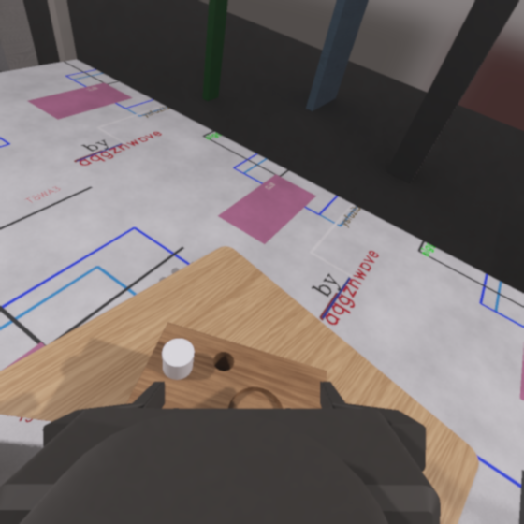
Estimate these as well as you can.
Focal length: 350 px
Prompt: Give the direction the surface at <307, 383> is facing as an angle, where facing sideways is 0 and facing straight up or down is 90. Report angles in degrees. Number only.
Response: 90

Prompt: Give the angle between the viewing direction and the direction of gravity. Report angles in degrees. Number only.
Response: 45

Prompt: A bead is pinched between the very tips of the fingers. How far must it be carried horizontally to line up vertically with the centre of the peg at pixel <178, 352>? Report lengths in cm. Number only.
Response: 4

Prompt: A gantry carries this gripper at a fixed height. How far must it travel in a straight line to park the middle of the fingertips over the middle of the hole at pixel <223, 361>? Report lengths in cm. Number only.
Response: 3

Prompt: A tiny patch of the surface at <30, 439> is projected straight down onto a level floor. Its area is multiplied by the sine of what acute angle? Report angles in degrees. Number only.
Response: 90

